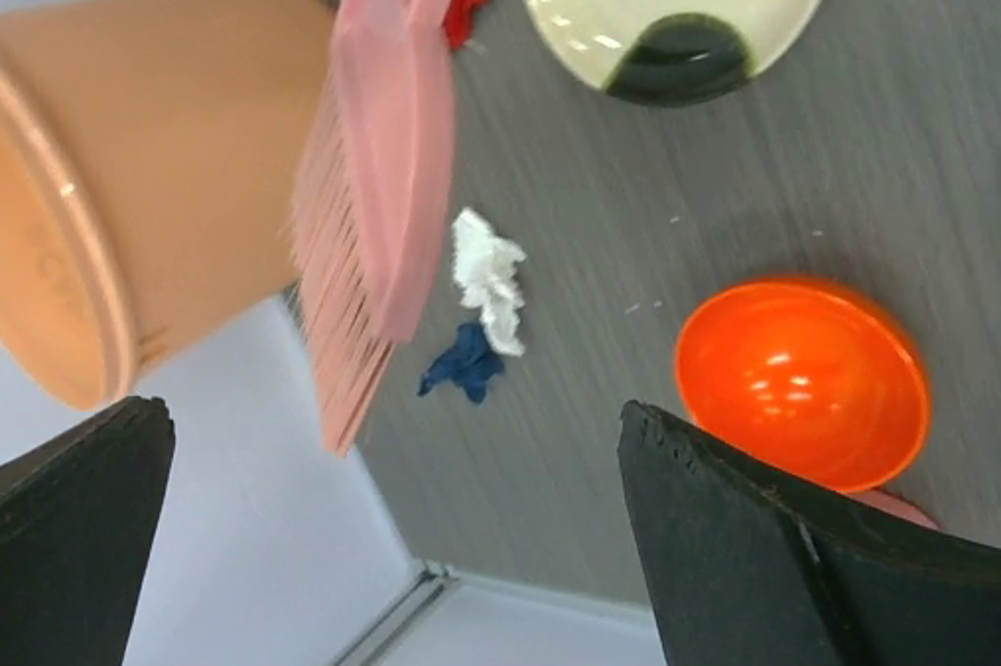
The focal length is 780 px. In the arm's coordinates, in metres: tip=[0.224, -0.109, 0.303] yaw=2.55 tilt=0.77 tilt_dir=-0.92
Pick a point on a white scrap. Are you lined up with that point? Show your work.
White scrap: pixel (487, 280)
Where the gripper would land if lowered straight down: (867, 56)
Offset right in the picture ≈ -0.169 m
Offset up in the picture ≈ -0.184 m
Picture right, in the arm's axes = (cos(yaw), sin(yaw)) = (cos(2.55), sin(2.55)) = (-0.830, 0.558)
Picture up, in the arm's axes = (-sin(yaw), cos(yaw)) = (-0.558, -0.830)
Move = offset right · picture right + offset up · picture up = -0.169 · (-0.830, 0.558) + (-0.184) · (-0.558, -0.830) = (0.243, 0.058) m
Goal = tip + move = (0.224, -0.109) + (0.243, 0.058) = (0.467, -0.051) m
Distance to move = √(0.243² + 0.058²) = 0.250 m
Lined up (within 0.02 m)? 0.250 ≥ 0.02, so no
